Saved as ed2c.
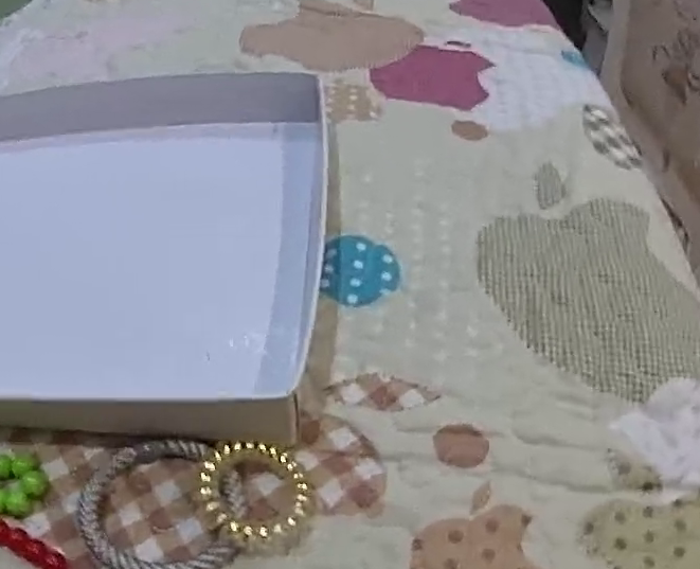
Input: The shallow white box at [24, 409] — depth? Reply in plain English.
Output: Approximately 0.210 m.
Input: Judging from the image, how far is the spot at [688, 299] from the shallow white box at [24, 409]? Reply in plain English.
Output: It comes to 0.297 m.
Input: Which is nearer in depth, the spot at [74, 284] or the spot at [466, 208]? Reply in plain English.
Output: I'd say the spot at [74, 284].
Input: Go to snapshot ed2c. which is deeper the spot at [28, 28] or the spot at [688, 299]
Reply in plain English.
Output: The spot at [28, 28] is the more distant one.
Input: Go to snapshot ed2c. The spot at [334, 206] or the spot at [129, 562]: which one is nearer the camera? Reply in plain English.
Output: The nearer one is the spot at [129, 562].
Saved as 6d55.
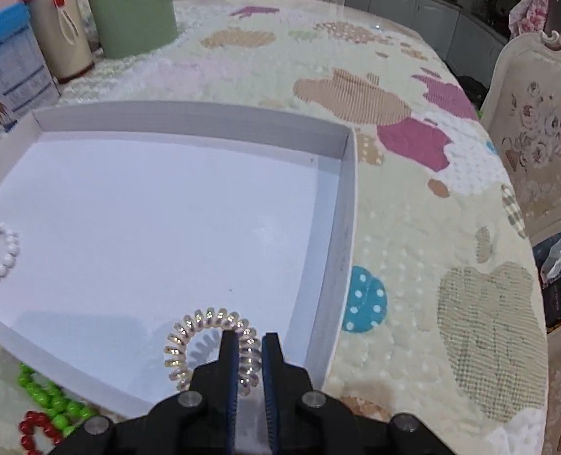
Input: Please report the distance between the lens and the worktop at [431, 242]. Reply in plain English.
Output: Looks like 0.194 m.
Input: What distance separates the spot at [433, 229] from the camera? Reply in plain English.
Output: I'd say 0.201 m.
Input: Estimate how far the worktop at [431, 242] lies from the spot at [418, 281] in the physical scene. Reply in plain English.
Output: About 0.034 m, straight-line.
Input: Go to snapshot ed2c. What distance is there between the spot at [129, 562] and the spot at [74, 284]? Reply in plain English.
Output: My estimate is 0.140 m.
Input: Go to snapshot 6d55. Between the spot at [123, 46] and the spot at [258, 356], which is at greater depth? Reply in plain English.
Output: The spot at [123, 46] is deeper.
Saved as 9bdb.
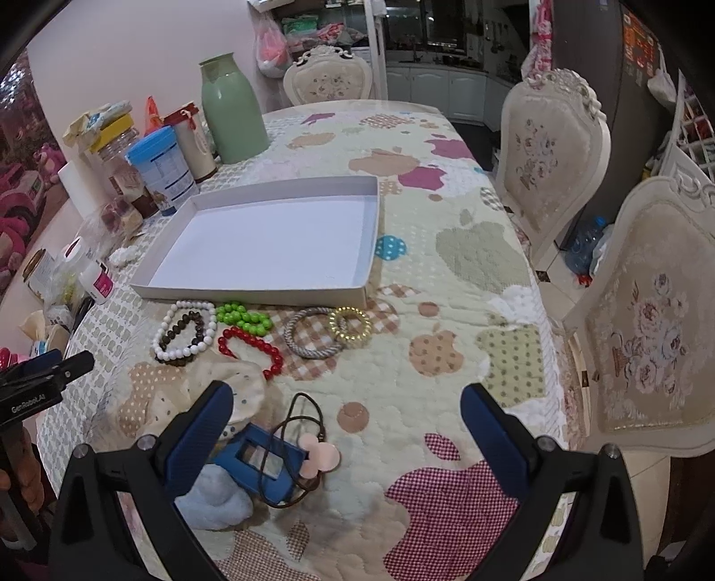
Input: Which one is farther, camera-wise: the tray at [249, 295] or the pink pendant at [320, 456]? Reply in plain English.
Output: It would be the tray.
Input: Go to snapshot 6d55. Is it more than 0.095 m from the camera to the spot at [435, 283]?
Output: yep
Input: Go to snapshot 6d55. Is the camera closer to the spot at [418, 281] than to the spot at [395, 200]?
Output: yep
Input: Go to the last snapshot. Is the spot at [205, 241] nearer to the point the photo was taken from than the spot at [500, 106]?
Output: yep
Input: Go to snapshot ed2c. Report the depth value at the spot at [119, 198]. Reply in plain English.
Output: 0.319 m or so.
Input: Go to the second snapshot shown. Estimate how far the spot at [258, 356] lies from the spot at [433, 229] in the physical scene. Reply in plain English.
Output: Best guess: 0.156 m.
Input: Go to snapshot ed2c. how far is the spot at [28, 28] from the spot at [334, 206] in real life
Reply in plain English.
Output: ~0.365 m
